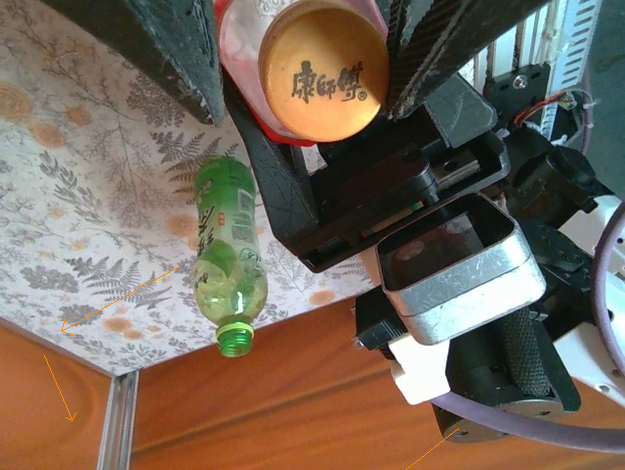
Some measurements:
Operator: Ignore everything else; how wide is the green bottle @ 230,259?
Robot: Maybe 56 millimetres.
